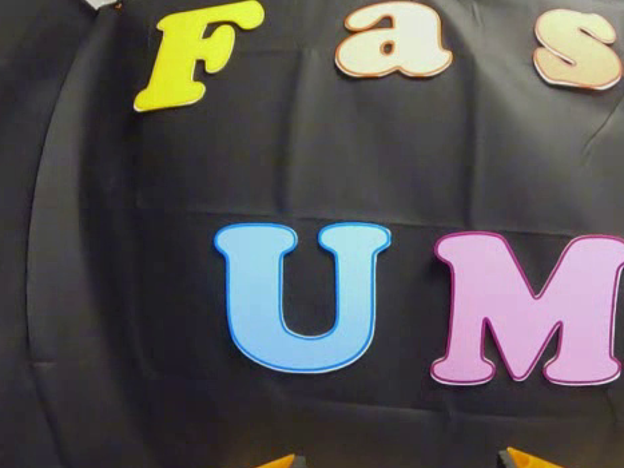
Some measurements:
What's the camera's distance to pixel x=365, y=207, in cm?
74 centimeters

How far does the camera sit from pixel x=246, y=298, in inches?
30 inches

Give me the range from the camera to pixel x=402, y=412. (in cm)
70 centimeters

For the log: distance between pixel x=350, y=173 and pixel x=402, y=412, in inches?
20 inches

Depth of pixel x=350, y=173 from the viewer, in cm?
75 centimeters

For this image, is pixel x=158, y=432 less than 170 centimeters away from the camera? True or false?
true

